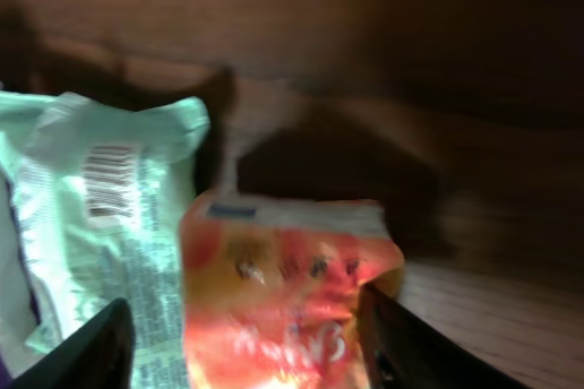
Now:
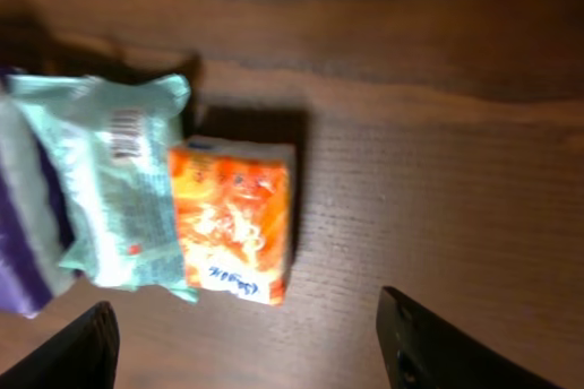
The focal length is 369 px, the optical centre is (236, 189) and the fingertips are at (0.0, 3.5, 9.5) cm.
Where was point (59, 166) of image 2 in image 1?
[17, 220]
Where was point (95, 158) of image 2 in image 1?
[63, 215]
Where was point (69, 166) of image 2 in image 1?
[25, 223]
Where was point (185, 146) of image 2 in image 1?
[205, 211]
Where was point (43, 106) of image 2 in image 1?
[3, 133]
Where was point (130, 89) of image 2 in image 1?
[125, 117]
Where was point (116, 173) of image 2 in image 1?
[93, 237]
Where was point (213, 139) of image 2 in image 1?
[249, 198]
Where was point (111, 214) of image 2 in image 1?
[84, 296]
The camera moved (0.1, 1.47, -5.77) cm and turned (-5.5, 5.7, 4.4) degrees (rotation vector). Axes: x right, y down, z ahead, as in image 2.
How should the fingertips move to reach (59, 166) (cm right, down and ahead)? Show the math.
Match in image 1: (17, 220)
Lens distortion: small
Corrected for the turn = (17, 220) rotated by (5.5, -5.7, -4.4) degrees = (-32, 205)
Disparity in x = -32 - 59 = -91 px
Pixels from centre = -32 - 236 = -268 px
Depth = (focal length * move right - pixels from centre * move ahead) / disparity = (369 * 0.1 - (-268) * (-5.77)) / (-91) = (36.9 - 1546.36) / (-91) = -1509.46 / (-91) = 16.6 cm
Right of the camera = (x - centre x) * depth / focal length = (59 - 236) * 16.6 / 369 = -8.0 cm
Down from the camera = (y - centre y) * depth / focal length = (166 - 189) * 16.6 / 369 = -1.0 cm
From the fingertips = (right, down, depth) - fingertips = (-8.0, -1.0, 16.6) - (0.0, 3.5, 9.5) = (-8.0, -4.5, 7.1) cm
Would closing now pinch that exact spot? no
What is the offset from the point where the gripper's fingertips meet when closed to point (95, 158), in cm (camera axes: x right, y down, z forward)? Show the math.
Match in image 1: (63, 215)
Lens distortion: small
Corrected for the turn = (63, 215) rotated by (5.5, -5.7, -4.4) degrees = (18, 195)
Disparity in x = 18 - 95 = -77 px
Pixels from centre = 18 - 236 = -218 px
Depth = (focal length * move right - pixels from centre * move ahead) / disparity = (369 * 0.1 - (-218) * (-5.77)) / (-77) = (36.9 - 1257.86) / (-77) = -1220.96 / (-77) = 15.9 cm
Right of the camera = (x - centre x) * depth / focal length = (95 - 236) * 15.9 / 369 = -6.1 cm
Down from the camera = (y - centre y) * depth / focal length = (158 - 189) * 15.9 / 369 = -1.3 cm
From the fingertips = (right, down, depth) - fingertips = (-6.1, -1.3, 15.9) - (0.0, 3.5, 9.5) = (-6.1, -4.8, 6.4) cm
Would closing now pinch that exact spot? no
